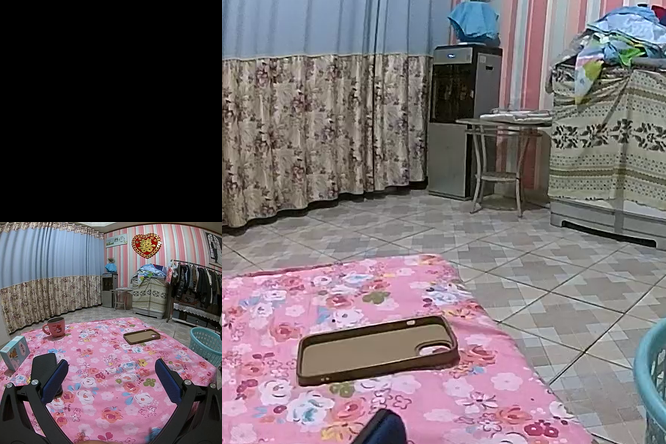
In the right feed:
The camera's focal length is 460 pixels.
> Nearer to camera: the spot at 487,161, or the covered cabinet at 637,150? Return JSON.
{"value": "covered cabinet at 637,150"}
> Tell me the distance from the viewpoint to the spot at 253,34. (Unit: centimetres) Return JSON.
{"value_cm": 230.6}
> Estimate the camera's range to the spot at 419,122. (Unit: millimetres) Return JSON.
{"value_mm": 3203}
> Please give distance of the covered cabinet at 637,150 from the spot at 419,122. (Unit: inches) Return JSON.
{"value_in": 65.1}
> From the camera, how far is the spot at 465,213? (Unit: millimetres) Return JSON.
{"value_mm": 2656}
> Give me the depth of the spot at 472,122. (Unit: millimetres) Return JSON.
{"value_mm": 2778}
